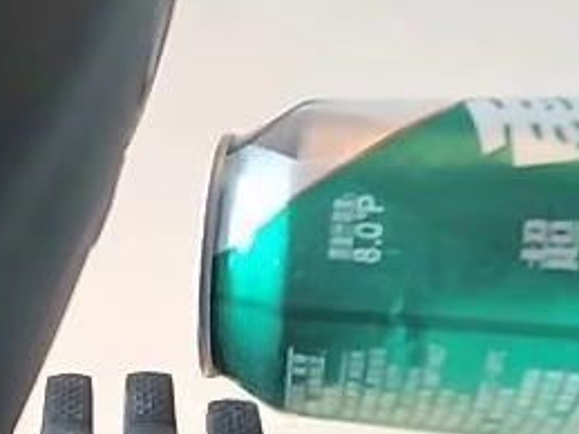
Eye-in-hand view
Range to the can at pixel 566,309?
0.12 metres
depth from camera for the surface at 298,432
0.41 metres
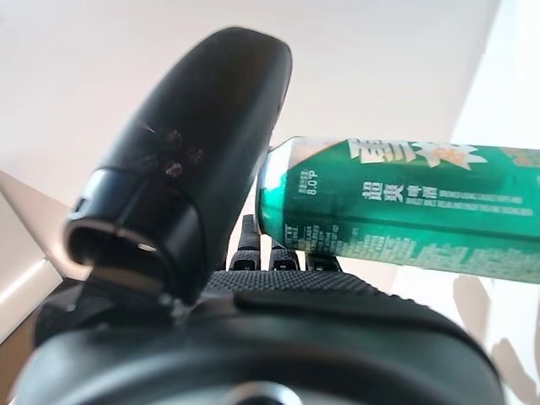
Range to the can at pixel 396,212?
0.11 metres
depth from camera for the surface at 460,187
0.10 metres
